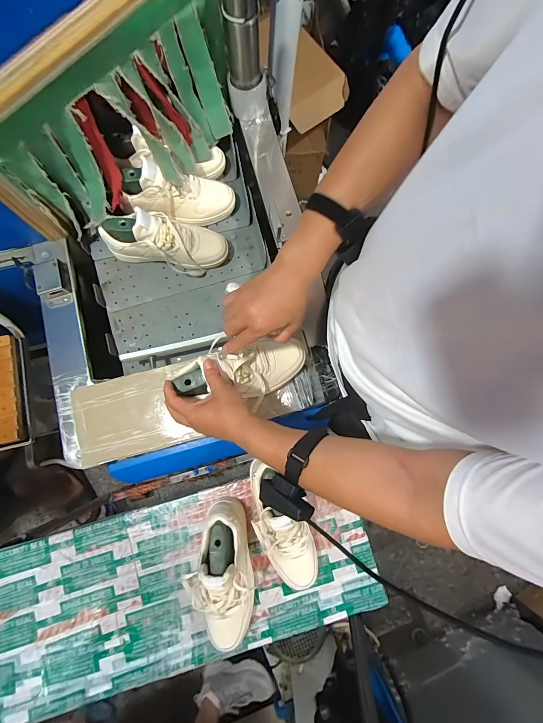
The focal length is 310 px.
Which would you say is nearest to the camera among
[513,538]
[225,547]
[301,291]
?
[513,538]

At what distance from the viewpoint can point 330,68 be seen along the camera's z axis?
3.384ft

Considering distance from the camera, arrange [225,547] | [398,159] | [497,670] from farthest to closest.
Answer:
[497,670], [225,547], [398,159]

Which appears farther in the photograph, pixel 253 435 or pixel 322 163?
pixel 322 163

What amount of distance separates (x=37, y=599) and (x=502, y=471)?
2.788 feet

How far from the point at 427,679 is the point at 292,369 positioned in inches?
51.63

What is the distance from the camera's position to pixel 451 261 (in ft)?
0.841

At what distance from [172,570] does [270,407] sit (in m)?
0.396

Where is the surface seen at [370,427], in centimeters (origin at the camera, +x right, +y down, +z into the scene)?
(16.6, 11.2, 52.6)

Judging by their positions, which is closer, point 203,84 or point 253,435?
point 253,435

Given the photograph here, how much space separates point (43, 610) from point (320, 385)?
0.713 meters

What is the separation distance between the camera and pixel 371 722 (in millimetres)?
636

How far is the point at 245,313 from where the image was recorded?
452mm

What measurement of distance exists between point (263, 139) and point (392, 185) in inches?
19.62

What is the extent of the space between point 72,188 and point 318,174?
1.162m

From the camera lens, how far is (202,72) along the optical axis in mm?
639

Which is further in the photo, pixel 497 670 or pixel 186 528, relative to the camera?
pixel 497 670

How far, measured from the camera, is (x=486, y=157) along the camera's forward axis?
22.1 centimetres

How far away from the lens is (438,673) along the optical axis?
1.120 metres

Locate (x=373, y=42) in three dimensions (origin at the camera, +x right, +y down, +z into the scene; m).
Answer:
(0.469, -1.466, 1.440)

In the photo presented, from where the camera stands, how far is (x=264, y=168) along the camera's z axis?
0.720 m

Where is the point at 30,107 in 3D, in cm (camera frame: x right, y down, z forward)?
(-36.3, -38.4, 47.3)

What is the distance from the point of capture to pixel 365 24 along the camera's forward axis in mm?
1427
